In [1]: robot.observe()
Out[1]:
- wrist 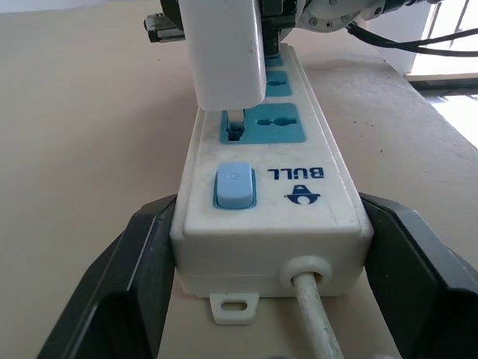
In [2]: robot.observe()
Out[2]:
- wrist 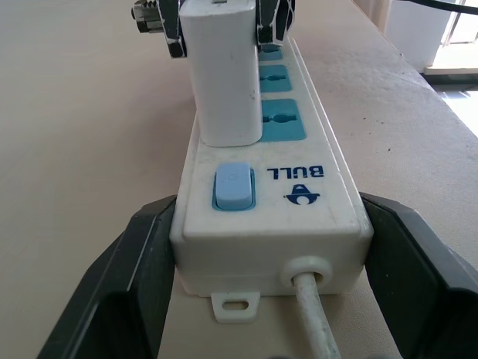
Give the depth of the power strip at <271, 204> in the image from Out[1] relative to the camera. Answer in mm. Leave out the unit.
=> 90
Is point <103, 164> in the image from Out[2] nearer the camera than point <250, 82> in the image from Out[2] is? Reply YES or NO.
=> NO
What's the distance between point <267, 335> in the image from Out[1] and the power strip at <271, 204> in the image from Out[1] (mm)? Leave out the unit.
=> 41
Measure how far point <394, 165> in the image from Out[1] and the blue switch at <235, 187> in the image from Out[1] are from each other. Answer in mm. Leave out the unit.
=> 102
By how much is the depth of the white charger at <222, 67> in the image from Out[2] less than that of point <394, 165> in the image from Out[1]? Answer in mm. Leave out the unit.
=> 59
